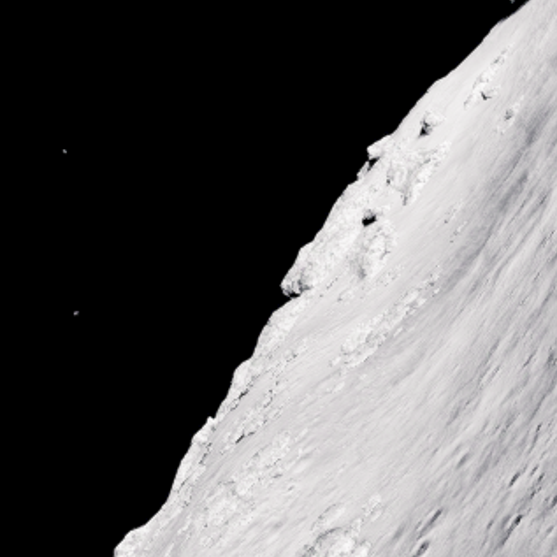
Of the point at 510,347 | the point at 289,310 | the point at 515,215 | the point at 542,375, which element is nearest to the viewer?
the point at 542,375

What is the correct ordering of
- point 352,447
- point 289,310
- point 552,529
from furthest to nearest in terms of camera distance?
point 289,310
point 352,447
point 552,529

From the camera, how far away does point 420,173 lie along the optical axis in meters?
71.6

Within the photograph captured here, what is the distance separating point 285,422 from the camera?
120 feet

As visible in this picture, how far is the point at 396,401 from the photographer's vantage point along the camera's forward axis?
2745 cm

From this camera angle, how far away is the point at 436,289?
125 ft

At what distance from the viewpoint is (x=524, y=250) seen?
2736 cm

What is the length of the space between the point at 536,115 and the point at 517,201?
67.0ft

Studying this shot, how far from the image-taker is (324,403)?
3463 centimetres

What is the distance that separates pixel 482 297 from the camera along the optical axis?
2840 centimetres

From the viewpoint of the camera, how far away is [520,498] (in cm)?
1380

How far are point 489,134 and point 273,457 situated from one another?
4744 cm

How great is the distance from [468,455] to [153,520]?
127ft

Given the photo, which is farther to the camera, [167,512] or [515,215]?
[167,512]

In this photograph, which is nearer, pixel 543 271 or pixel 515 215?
pixel 543 271

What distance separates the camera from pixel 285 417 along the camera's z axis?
37675mm

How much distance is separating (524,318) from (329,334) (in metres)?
30.1

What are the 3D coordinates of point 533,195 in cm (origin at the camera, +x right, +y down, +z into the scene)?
(1394, -446, 3304)

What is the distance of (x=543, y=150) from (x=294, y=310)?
132 feet

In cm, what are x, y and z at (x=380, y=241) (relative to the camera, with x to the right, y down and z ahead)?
(1077, -381, 6262)

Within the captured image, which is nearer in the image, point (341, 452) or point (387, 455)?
point (387, 455)

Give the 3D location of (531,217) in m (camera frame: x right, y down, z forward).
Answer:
(12.70, -3.02, 30.24)

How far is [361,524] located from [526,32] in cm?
7665
